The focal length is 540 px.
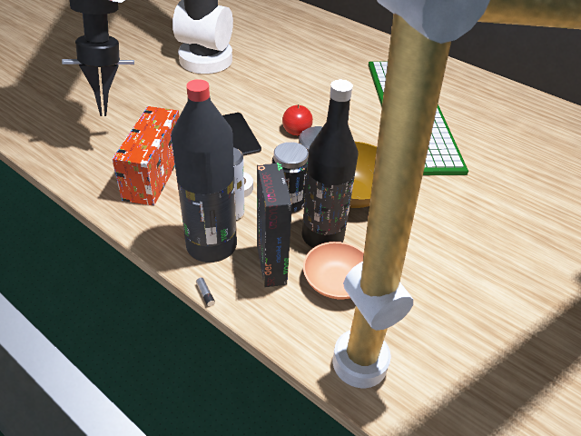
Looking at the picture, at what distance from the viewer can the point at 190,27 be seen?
4.176 ft

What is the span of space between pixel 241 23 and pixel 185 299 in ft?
3.140

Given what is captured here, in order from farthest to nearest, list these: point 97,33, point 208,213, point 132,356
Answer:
point 132,356
point 97,33
point 208,213

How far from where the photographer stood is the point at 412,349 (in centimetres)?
80.8

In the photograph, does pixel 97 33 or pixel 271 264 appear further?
pixel 97 33

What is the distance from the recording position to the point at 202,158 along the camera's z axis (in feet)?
2.469

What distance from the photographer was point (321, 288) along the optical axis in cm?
87.3

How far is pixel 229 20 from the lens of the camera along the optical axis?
131.3 cm

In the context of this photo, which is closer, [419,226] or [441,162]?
[419,226]

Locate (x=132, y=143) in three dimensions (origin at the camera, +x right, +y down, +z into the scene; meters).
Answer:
(-0.282, -0.134, 0.968)

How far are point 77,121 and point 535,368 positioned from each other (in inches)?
39.38

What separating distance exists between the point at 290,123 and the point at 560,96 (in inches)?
26.94

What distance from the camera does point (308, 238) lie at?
3.071ft

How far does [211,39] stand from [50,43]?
18.45 inches

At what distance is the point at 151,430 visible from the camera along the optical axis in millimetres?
1654

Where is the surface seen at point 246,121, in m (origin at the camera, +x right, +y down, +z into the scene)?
(-0.098, -0.214, 1.202)

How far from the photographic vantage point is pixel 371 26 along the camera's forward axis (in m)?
1.550
